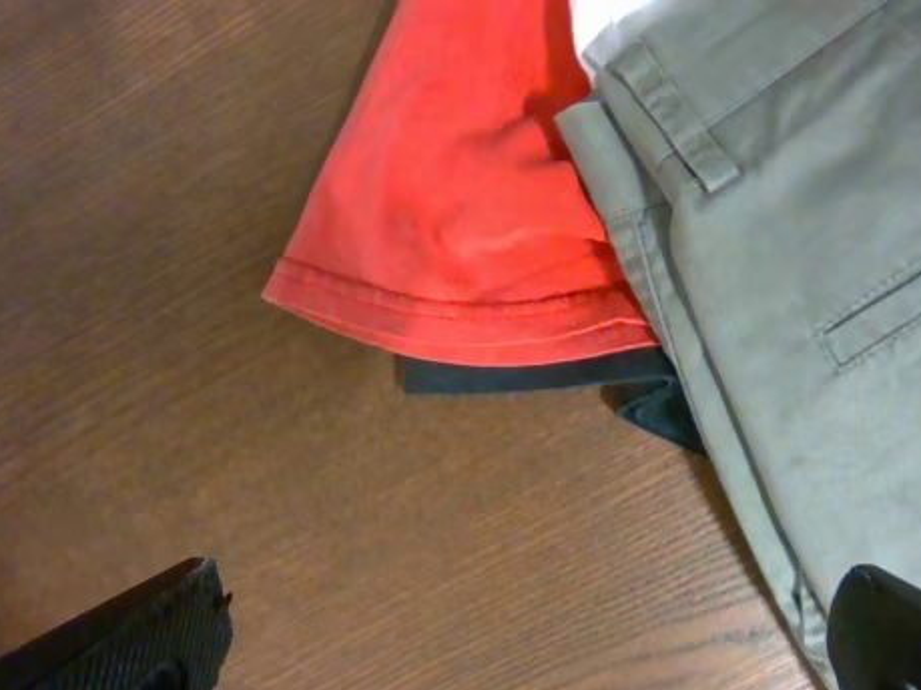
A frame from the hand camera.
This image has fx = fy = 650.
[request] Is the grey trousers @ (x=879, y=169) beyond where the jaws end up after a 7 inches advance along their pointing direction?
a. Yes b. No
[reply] b
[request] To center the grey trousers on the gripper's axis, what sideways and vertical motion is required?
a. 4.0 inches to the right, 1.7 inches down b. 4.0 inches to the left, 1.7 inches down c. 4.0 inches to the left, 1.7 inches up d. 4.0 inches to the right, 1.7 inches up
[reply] d
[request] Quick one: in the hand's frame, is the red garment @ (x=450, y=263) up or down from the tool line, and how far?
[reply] 0.4 inches up
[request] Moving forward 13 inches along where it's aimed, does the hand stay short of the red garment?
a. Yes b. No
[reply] b
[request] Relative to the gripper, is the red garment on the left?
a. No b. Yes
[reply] b
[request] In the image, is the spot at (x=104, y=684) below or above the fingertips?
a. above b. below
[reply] b
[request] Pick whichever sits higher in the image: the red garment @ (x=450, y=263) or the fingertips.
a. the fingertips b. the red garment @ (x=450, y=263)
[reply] b
